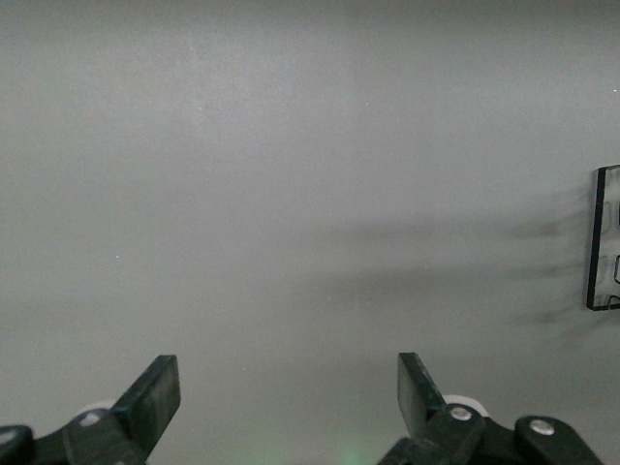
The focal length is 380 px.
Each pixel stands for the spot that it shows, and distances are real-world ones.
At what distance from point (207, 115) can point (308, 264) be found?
0.837 ft

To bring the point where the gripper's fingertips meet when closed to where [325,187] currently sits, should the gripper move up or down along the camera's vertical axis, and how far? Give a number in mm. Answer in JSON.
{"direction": "up", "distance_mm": 133}

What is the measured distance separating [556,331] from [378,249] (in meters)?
0.331

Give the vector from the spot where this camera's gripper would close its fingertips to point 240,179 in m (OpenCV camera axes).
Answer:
(-0.092, -0.143, 0.369)

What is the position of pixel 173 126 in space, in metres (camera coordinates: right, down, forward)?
(-0.191, -0.151, 0.513)

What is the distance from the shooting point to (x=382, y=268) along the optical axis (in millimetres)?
572

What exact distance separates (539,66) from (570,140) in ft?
0.379

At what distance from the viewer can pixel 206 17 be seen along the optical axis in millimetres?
482

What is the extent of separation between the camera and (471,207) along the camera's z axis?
553mm

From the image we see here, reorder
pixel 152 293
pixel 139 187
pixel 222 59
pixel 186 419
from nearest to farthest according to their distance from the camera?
pixel 222 59 < pixel 139 187 < pixel 152 293 < pixel 186 419

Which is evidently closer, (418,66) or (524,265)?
(418,66)

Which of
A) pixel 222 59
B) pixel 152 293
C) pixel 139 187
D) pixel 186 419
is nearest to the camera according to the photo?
pixel 222 59

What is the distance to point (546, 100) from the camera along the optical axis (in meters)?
0.519

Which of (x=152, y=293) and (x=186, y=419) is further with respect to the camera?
(x=186, y=419)

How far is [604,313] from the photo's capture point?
1.969 ft

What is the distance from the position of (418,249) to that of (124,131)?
453 millimetres

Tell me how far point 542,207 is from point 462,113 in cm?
19.0

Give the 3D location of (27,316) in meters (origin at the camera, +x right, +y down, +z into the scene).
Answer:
(-0.441, 0.123, 0.575)

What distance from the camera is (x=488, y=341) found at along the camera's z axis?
1.991 feet

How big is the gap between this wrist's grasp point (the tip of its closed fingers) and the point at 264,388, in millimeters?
496

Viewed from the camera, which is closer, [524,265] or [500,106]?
[500,106]

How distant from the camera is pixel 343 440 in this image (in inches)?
25.41

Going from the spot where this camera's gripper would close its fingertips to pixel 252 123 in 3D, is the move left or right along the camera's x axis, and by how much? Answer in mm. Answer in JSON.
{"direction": "left", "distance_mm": 73}

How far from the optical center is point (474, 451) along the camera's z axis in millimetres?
94

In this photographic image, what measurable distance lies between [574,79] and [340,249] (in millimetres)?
400

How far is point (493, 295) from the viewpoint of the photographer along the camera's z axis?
23.15 inches

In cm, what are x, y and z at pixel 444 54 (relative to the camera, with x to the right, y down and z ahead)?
(17.6, -24.4, 50.0)
